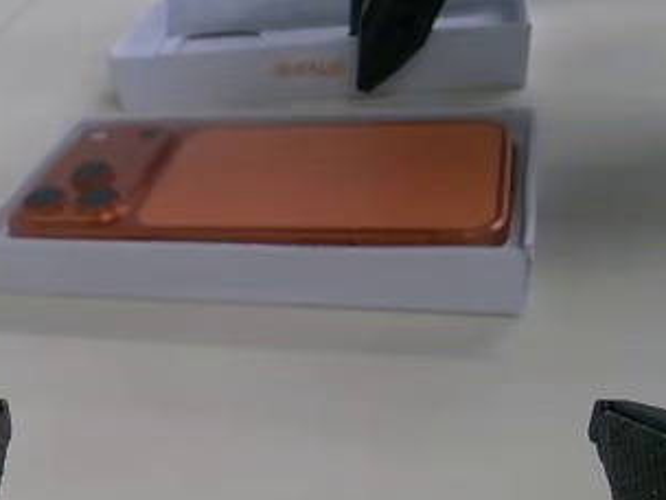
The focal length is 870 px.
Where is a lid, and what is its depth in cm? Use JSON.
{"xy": [222, 75], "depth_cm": 37.1}
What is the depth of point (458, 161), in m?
0.266
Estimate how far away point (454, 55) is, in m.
0.343
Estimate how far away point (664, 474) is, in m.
0.087
